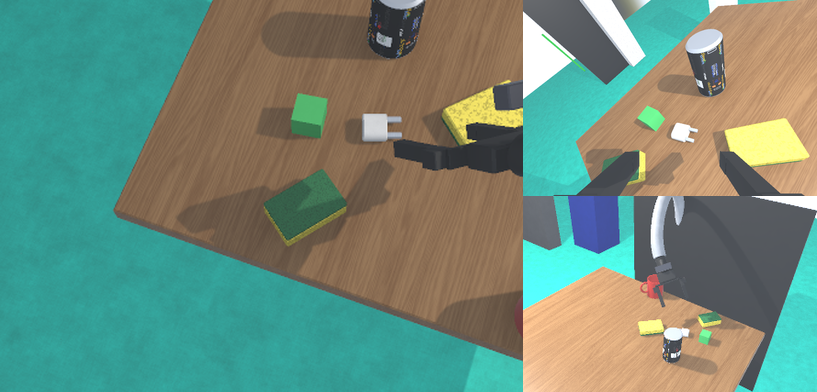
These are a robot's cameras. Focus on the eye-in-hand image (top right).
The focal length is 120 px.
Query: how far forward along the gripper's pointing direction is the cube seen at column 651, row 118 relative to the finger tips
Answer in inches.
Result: 5.6 in from the fingertips.
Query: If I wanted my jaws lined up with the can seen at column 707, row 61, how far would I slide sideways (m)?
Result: Maybe 0.049 m to the right.
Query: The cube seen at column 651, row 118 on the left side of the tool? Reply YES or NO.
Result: YES
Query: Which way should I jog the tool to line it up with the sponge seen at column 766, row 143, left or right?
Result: Right, as far as I can tell.
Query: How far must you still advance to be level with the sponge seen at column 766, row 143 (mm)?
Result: The sponge seen at column 766, row 143: 49 mm.
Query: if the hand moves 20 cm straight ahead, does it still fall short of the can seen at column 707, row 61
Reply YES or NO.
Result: NO
